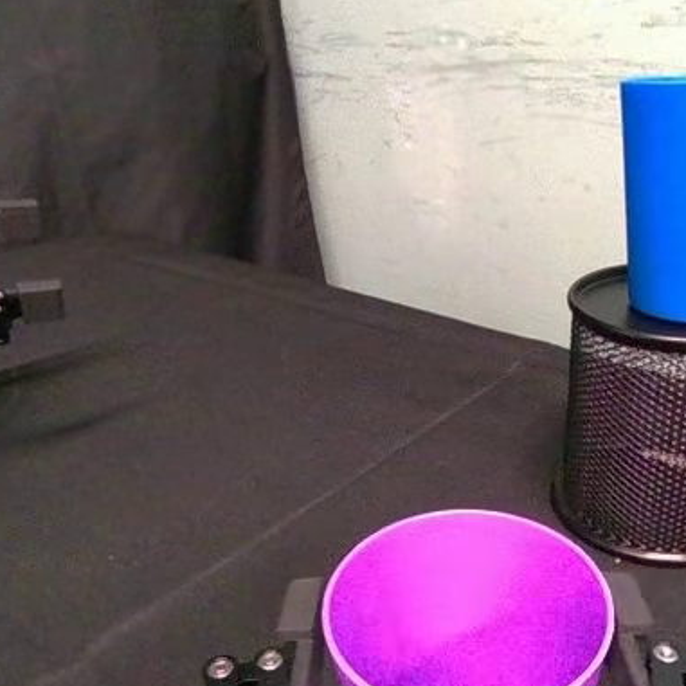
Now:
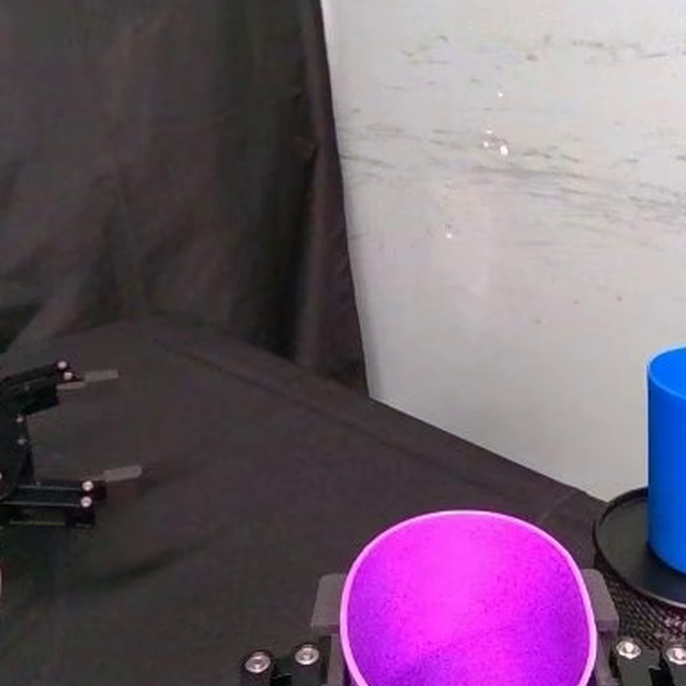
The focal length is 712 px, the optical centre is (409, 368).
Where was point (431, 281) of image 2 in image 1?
[392, 198]
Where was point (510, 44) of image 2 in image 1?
out of view
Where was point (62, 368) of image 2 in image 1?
out of view
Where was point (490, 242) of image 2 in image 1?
[451, 146]
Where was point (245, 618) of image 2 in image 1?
[188, 460]
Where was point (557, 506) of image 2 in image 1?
[528, 355]
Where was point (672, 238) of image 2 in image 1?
hidden
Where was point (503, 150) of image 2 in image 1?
[460, 43]
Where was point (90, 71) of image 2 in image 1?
out of view
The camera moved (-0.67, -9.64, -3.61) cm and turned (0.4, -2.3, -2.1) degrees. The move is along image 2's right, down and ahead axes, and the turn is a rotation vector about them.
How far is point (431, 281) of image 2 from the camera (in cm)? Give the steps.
Match in image 1: (392, 198)
Lens distortion: small
Without the rotation = (392, 198) rotated by (-0.4, 2.3, 2.1) degrees = (427, 203)
Parallax in y = 203 − 281 = -78 px
Pixels from centre = 203 − 368 = -165 px
Depth = (focal length × move down − pixels from centre × move ahead) / parallax = (712 × (-9.64) − (-165) × (-3.61)) / (-78) = (-6863.68 − 595.65) / (-78) = -7459.33 / (-78) = 95.6 cm
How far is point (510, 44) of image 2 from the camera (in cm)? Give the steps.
Match in image 1: out of view, so can't triangulate
Depth ≈ 74.7 cm
